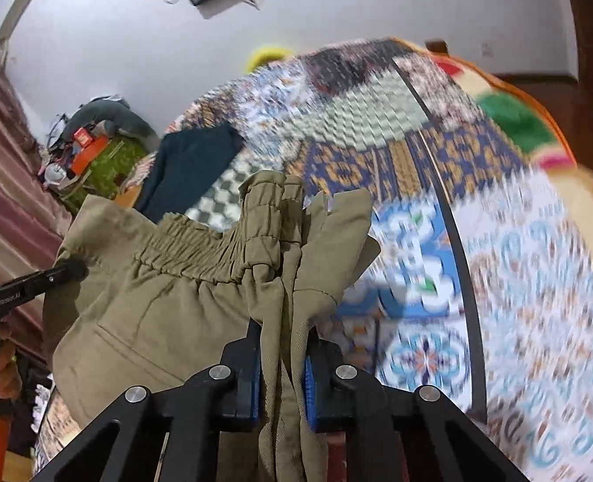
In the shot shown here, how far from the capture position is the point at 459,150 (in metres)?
0.249

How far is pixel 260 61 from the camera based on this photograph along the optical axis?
1.220 metres

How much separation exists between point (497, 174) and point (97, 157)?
1.712 m

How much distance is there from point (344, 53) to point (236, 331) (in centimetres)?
62.1

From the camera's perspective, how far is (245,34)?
3.583ft

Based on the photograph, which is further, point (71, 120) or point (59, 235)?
point (59, 235)

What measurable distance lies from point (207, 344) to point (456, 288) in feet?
0.565

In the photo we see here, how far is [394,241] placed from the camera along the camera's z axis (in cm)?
23.4

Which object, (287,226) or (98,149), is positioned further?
(98,149)

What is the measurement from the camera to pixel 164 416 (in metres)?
0.056

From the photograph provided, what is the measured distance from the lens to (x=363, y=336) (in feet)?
0.560

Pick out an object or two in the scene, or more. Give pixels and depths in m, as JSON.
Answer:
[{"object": "elastic waistband", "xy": [197, 249], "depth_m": 0.185}]

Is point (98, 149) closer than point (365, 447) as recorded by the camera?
No

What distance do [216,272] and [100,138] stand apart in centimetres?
168.0

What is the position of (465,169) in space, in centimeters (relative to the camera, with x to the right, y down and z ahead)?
(17.0, -7.3, 22.8)

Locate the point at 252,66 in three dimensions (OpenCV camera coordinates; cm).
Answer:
(-22.1, -95.1, 123.7)

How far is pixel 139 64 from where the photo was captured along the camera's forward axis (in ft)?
3.750

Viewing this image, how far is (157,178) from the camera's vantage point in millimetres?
496
